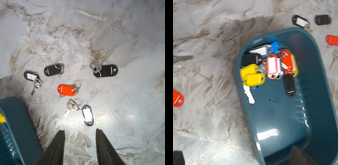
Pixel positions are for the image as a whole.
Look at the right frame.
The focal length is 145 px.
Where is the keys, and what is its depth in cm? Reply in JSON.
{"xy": [270, 65], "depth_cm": 28.5}
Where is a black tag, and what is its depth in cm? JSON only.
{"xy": [289, 85], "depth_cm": 30.6}
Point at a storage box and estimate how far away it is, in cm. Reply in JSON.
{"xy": [277, 117], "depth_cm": 29.8}
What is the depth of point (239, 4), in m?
0.286
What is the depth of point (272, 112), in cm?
29.5
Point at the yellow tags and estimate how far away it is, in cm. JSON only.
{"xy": [251, 75], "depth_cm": 26.6}
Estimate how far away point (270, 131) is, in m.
0.291
